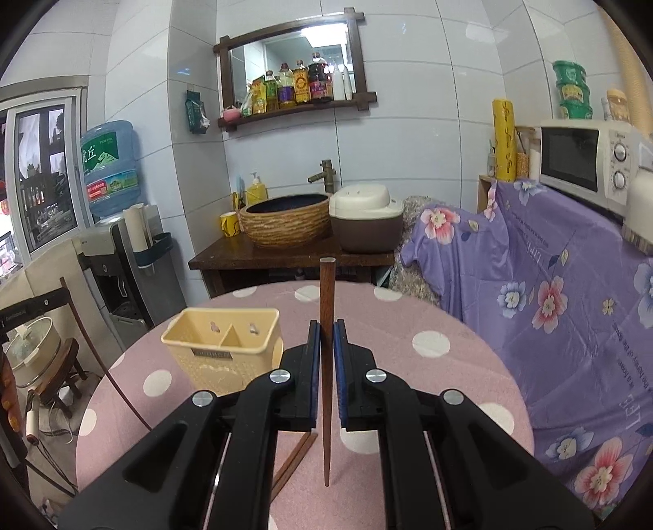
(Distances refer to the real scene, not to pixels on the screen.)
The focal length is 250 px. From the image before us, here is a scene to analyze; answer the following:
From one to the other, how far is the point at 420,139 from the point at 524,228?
62.6 centimetres

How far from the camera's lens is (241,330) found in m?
0.305

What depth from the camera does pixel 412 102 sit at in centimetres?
93.7

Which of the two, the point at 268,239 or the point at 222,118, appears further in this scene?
the point at 222,118

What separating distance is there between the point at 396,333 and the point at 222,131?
4.154ft

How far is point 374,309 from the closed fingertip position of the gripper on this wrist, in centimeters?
41.4

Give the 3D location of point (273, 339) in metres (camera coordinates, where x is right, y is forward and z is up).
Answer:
(-0.056, 0.259, -0.082)

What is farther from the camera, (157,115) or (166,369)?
(157,115)

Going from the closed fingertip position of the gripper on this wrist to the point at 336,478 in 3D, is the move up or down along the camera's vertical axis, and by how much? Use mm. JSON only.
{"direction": "down", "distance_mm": 216}

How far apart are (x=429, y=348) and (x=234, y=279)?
0.860 meters

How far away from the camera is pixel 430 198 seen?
1.116 m

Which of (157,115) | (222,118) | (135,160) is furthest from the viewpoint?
(222,118)

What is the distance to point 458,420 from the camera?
50mm

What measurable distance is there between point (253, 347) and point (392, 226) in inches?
22.17

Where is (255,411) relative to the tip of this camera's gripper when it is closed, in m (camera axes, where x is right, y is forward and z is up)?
(-0.020, -0.072, -0.003)

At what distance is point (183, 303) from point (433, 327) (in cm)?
112.8

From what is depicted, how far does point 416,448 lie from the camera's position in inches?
1.72

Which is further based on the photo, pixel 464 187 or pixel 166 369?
pixel 464 187

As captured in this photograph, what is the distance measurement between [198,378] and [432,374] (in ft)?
1.116

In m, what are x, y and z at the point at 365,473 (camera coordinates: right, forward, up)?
(0.047, 0.216, -0.248)

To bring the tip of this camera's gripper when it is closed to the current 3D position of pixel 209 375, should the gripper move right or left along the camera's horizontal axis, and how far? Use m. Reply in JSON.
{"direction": "left", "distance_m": 0.144}

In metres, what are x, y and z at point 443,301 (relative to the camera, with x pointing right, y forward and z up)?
(0.360, 0.708, -0.114)

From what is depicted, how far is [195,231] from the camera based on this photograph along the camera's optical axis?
3.209ft

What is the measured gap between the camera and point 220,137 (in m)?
1.116

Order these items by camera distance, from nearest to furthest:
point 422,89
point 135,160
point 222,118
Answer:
point 135,160 → point 422,89 → point 222,118

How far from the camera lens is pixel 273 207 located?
1.102 m

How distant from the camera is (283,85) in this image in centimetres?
90.9
